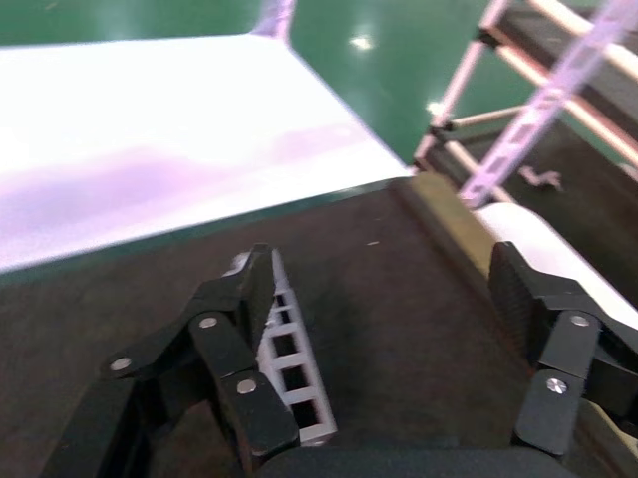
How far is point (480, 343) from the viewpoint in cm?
31.8

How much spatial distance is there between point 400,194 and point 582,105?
603 mm

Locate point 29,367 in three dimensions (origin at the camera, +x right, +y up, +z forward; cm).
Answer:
(-15.9, -7.2, 25.2)

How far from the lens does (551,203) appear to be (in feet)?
3.545

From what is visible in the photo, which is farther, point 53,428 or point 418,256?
point 418,256

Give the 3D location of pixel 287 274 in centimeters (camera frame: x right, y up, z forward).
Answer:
(-2.2, -2.6, 32.5)

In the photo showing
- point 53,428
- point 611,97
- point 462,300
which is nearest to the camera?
point 53,428

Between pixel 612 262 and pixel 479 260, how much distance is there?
2.945 ft

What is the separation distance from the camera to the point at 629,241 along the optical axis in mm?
1093

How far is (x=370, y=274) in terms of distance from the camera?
0.338 meters

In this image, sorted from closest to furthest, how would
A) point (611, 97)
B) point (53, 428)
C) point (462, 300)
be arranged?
point (53, 428) → point (462, 300) → point (611, 97)

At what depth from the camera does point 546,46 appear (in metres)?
0.808

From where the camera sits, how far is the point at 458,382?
0.976 ft

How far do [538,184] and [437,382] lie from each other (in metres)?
0.976

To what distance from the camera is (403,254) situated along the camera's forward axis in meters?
0.354

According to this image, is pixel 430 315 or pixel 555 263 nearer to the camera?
pixel 430 315

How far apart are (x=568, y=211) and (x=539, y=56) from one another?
451 millimetres

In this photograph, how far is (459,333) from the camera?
1.049ft

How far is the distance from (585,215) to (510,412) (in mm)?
1003

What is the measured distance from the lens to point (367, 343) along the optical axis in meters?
0.304

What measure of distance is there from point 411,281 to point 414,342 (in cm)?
5.1

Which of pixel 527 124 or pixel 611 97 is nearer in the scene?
pixel 527 124

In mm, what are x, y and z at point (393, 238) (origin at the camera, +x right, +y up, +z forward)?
(63, 0, 361)
